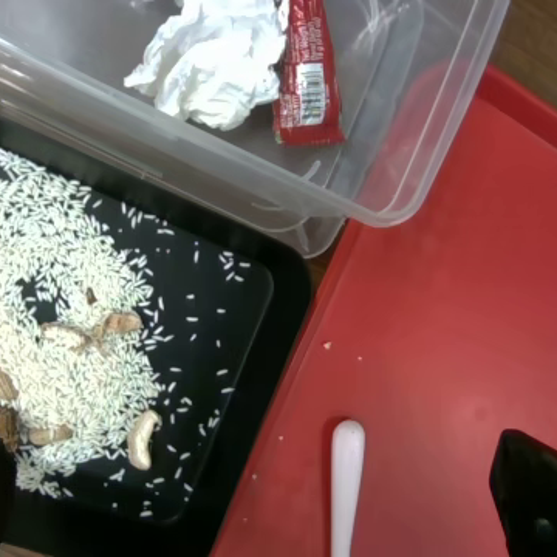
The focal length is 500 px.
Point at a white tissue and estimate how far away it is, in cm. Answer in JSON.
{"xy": [206, 71], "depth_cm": 26.0}
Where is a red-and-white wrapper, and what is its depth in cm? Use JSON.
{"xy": [308, 102], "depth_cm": 27.9}
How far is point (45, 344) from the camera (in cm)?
27.1
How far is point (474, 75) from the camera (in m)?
0.219
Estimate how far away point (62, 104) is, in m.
0.263
